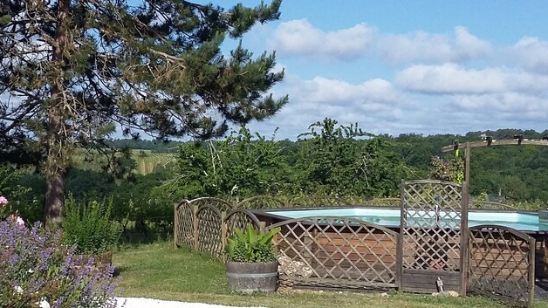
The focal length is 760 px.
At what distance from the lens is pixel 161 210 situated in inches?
691

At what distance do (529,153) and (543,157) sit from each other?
0.70 metres

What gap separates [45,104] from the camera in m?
12.7

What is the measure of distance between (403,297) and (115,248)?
6.72 meters

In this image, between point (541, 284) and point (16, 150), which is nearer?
point (541, 284)

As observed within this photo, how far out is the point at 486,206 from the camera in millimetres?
15852

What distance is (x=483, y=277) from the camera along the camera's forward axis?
10519mm

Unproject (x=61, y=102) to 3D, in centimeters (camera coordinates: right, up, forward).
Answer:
(-366, 88, 1279)

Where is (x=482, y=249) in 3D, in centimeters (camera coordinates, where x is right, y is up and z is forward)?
(277, -127, 1072)

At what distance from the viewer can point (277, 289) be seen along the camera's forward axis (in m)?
10.00

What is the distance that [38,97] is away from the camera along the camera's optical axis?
13.3m

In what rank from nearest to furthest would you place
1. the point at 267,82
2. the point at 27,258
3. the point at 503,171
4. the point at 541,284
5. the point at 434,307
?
the point at 27,258, the point at 434,307, the point at 541,284, the point at 267,82, the point at 503,171

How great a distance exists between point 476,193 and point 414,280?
11.2m

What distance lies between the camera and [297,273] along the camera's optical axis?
10.8 meters

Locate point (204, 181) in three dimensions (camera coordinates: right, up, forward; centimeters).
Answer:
(-146, -56, 1587)

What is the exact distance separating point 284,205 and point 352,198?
5.84 ft

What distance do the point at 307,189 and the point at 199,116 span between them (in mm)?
4420

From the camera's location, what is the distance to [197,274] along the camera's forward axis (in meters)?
11.4

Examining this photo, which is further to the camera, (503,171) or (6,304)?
(503,171)

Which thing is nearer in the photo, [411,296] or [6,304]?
[6,304]

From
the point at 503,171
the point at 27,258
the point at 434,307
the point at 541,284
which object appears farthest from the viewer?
the point at 503,171

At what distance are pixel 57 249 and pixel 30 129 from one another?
7957 mm

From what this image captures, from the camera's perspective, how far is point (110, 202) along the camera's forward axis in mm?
12049
